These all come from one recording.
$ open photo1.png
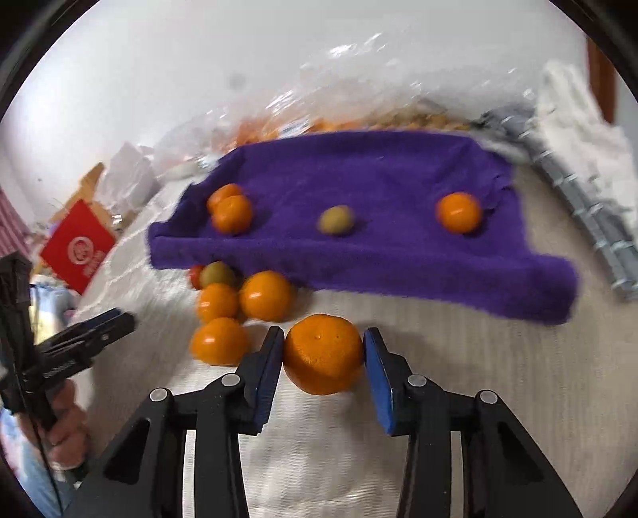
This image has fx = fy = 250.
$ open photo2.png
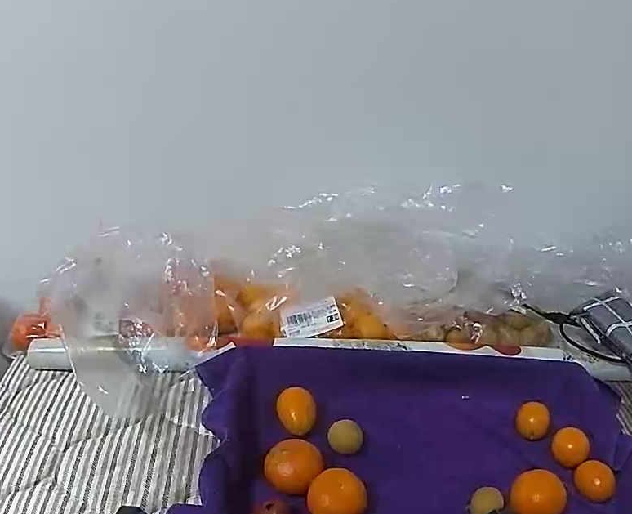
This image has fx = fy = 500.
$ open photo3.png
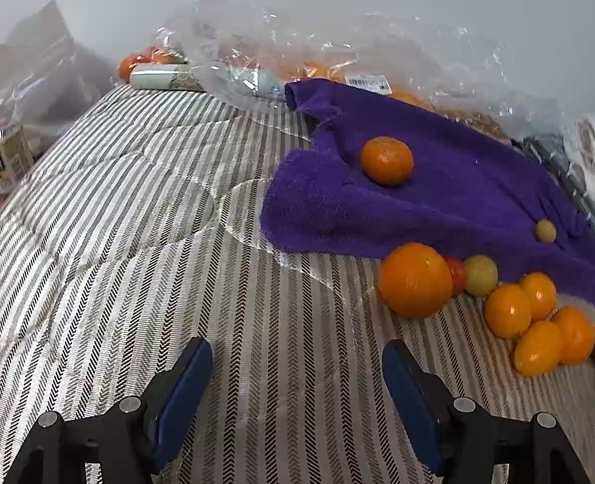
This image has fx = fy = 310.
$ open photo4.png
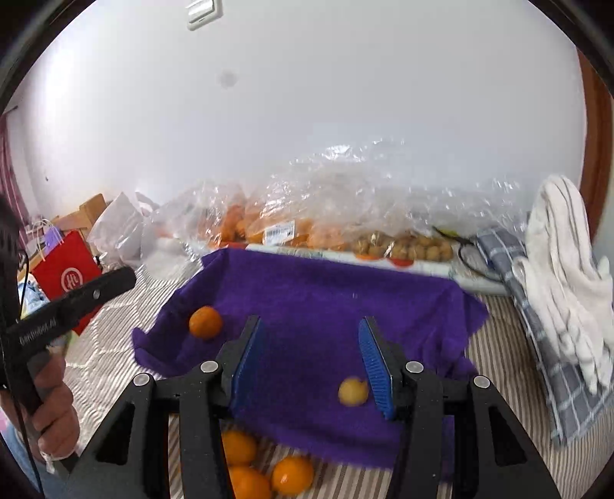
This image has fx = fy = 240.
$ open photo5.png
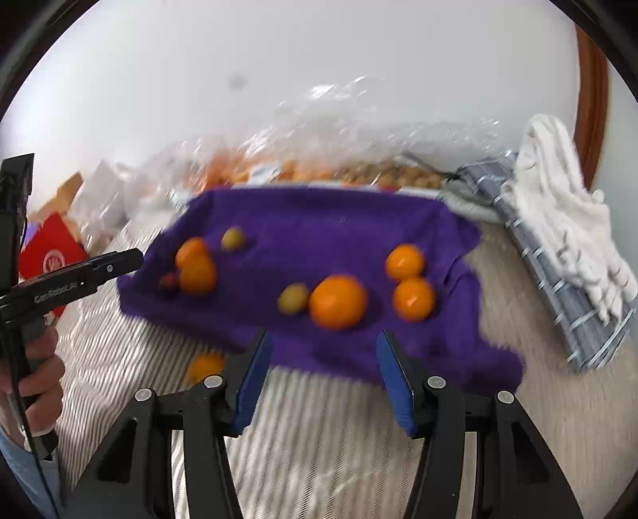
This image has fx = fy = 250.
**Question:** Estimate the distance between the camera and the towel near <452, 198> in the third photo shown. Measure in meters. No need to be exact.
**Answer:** About 0.24 m

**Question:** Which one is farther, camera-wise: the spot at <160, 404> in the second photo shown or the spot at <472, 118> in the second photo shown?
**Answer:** The spot at <472, 118> in the second photo shown

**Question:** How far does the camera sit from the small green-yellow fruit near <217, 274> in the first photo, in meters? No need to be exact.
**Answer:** About 0.18 m

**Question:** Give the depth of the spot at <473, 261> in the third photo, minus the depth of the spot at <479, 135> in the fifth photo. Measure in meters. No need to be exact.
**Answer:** -0.09 m

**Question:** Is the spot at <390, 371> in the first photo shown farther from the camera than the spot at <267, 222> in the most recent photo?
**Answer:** No

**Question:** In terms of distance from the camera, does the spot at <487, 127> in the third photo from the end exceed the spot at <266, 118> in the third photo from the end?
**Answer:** Yes

